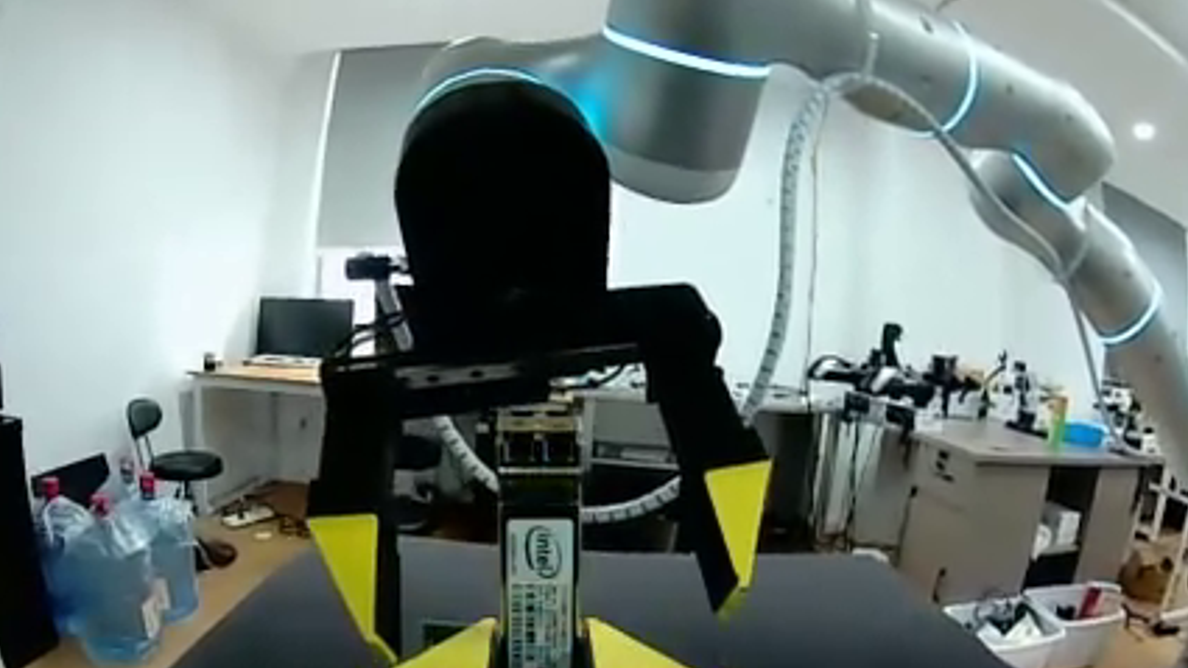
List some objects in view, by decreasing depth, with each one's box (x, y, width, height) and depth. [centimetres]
- white desk: [187, 363, 137, 135]; 317.1 cm
- black computer monitor: [254, 296, 101, 62]; 308.3 cm
- black stool: [126, 397, 112, 170]; 197.5 cm
- clear plastic water bottle: [140, 472, 58, 151]; 157.6 cm
- clear plastic water bottle: [36, 475, 56, 159]; 132.3 cm
- clear plastic water bottle: [67, 495, 98, 170]; 131.6 cm

